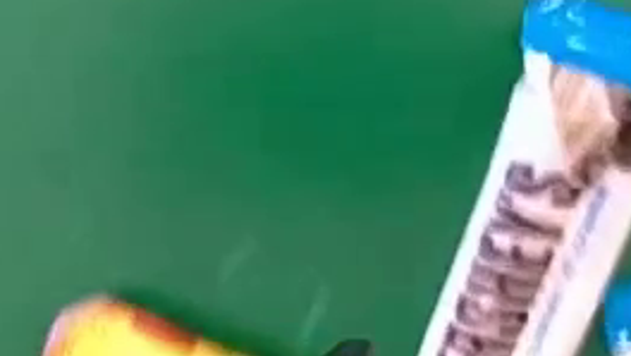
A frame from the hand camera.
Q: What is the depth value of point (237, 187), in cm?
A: 14.2 cm, roughly.
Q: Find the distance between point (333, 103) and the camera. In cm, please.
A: About 13.5 cm.
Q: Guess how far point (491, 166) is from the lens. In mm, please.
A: Close to 135 mm.
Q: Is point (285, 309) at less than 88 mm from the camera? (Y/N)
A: N
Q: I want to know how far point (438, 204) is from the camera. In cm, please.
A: Point (438, 204) sits about 14.0 cm away.
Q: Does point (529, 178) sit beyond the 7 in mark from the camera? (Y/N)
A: N
